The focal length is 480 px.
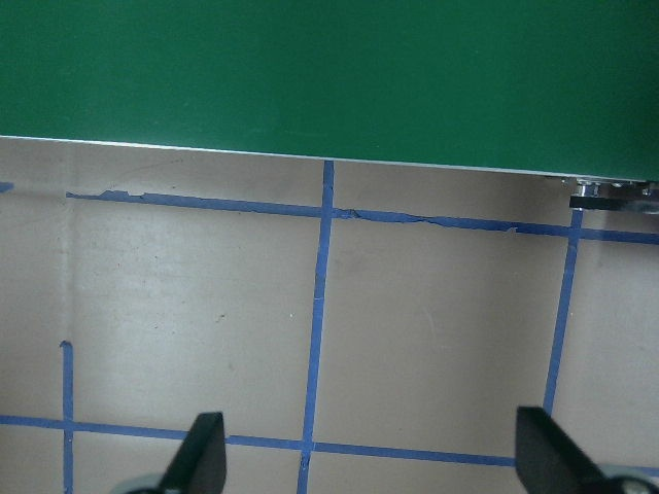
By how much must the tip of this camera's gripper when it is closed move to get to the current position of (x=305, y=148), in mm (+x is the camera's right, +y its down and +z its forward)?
(-33, -136, 219)

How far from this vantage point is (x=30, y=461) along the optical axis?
496 millimetres

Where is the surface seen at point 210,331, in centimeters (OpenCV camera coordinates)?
(-12.0, 8.4, 47.5)

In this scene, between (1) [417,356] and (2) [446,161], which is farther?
(1) [417,356]

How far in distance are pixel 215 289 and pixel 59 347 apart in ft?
0.559

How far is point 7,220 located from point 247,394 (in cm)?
28.9

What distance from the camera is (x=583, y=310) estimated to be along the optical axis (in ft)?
1.535

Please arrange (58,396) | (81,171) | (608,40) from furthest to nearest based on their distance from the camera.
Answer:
(58,396) > (81,171) > (608,40)

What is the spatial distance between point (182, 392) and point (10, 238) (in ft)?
0.741

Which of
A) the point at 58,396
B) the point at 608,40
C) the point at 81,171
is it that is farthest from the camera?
the point at 58,396

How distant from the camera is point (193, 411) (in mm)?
486

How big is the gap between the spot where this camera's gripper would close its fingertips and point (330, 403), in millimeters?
339

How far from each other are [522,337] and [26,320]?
49.3 cm

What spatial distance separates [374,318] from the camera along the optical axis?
1.546ft

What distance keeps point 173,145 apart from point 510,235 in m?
0.314

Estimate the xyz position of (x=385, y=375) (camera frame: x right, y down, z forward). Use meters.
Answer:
(0.054, 0.128, 0.479)

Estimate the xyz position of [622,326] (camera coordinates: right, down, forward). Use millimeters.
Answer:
(286, 78, 470)

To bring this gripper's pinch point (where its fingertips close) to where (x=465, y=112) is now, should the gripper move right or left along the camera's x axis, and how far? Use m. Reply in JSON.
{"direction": "right", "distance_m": 0.093}

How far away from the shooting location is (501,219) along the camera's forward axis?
0.457 metres

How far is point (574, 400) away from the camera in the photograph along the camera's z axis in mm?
480

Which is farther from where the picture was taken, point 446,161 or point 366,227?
point 366,227

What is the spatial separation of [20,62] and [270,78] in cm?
19.9

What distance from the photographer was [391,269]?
46.4 centimetres

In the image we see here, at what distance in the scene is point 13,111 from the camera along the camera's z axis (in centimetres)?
38.0

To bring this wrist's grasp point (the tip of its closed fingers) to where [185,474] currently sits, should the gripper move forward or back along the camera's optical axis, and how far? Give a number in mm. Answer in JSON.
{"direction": "back", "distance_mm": 49}

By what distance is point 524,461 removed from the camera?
13.9 centimetres
